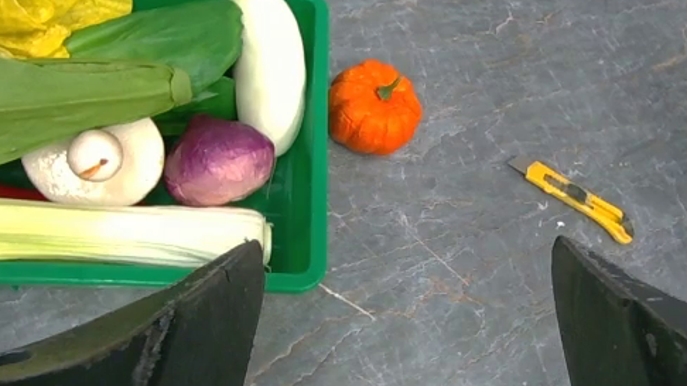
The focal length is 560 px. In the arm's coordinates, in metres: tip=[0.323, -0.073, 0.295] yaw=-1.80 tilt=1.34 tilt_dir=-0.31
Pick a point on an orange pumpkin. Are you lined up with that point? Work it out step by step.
Orange pumpkin: pixel (372, 106)
Where the gripper would land if it went straight down: (271, 379)
Error right in the picture ≈ 0.050 m
Error up in the picture ≈ 0.202 m
Picture right, in the arm's axes = (cos(yaw), sin(yaw)) = (cos(-1.80), sin(-1.80)) = (-0.227, -0.974)
Picture up, in the arm's axes = (-sin(yaw), cos(yaw)) = (0.974, -0.227)
Move = error right * picture right + error up * picture up = 0.050 * (-0.227, -0.974) + 0.202 * (0.974, -0.227) = (0.185, -0.095) m
Target = tip + move = (0.323, -0.073) + (0.185, -0.095) = (0.508, -0.168) m
Length of the move = sqrt(0.185^2 + (-0.095)^2) = 0.208 m
Lined up (within 0.02 m)? 0.208 >= 0.02, so no
